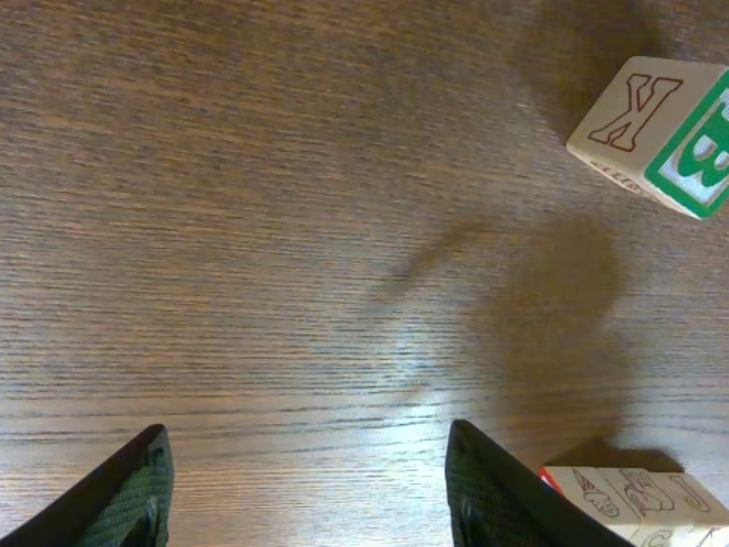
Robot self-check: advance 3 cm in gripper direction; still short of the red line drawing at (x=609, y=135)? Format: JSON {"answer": true}
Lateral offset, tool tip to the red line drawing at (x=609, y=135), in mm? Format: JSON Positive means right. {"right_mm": 82}
